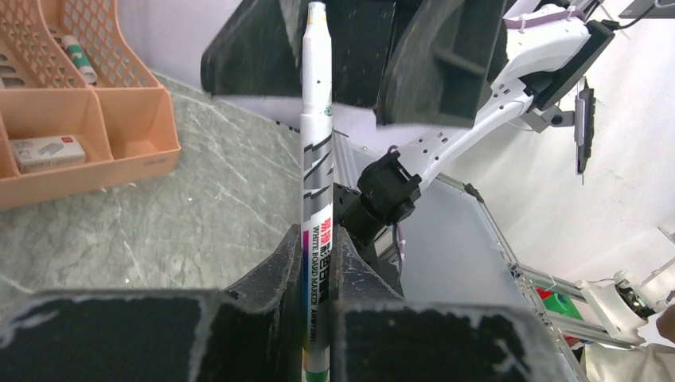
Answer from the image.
Prompt: Please tell me the depth of the spot at pixel <482, 234> as seen from the camera. [millimeters] No need to be exact. Format: JSON
Response: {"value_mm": 863}

Prompt: What's the camera's distance to the spot at pixel <190, 37>? [millimeters] No need to be exact. Format: JSON
Response: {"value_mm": 600}

Prompt: Am I right that the spot at pixel <151, 276> is closer to the camera than the spot at pixel <628, 282>, or not? Format: JSON
Response: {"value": true}

Prompt: Depth estimate for the spot at pixel <569, 284>, please. [millimeters] No need to be exact. Format: JSON
Response: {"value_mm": 903}

Prompt: Taking depth into account, what's the distance between the spot at pixel <628, 282> and the spot at pixel <190, 37>? [millimeters] No need to be exact. Format: JSON
Response: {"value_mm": 1157}

Prompt: Guess how far the spot at pixel <143, 21> is from the lens. [millimeters] No need to be exact. Format: JSON
Response: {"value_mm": 572}

Prompt: How far off is the spot at pixel <136, 263> from whoever took this picture? [millimeters] No need to be exact. Format: JSON
Response: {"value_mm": 352}

Prompt: I need the actual distance from the spot at pixel <569, 284> to the spot at pixel <136, 263>, not the on-screen one. [millimeters] No need to be exact. Format: JSON
Response: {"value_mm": 1007}

